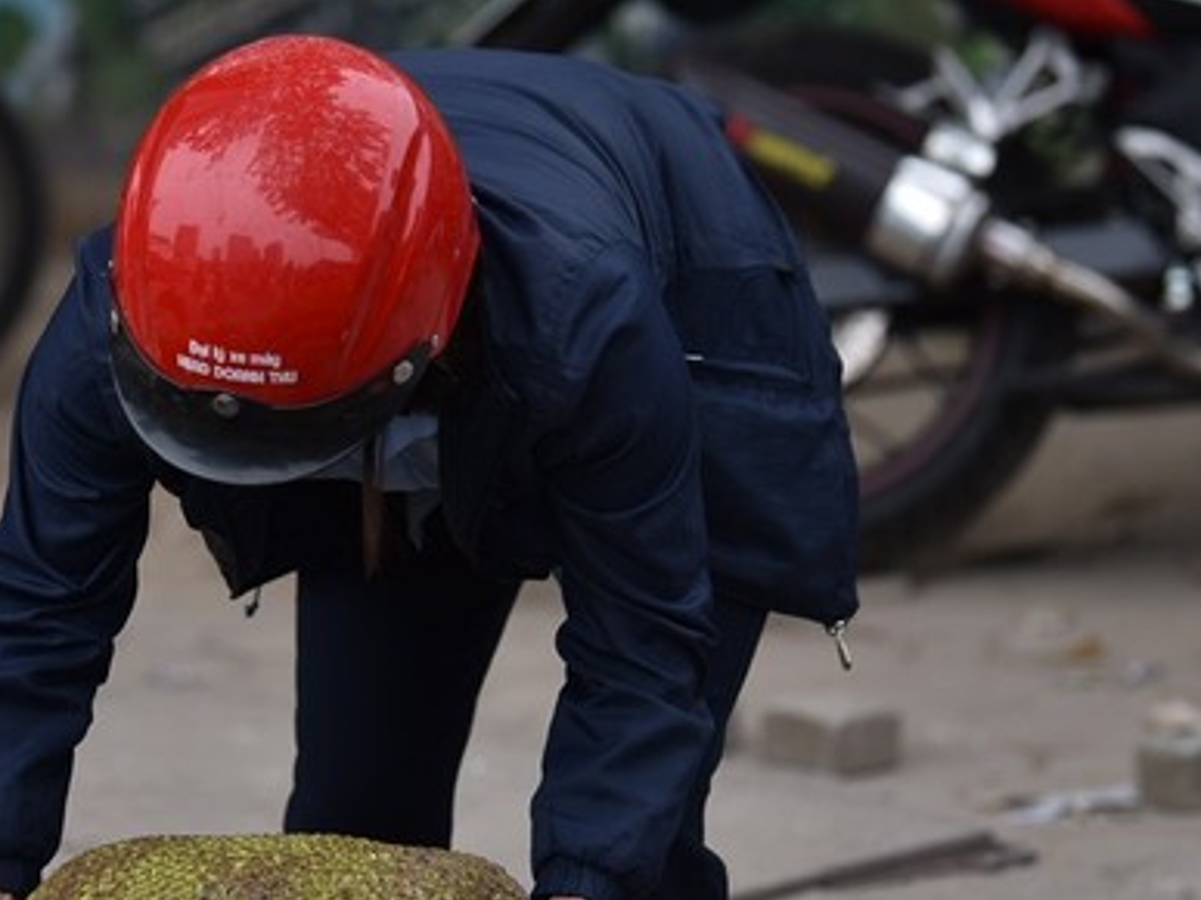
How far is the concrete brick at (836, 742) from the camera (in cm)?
457.0
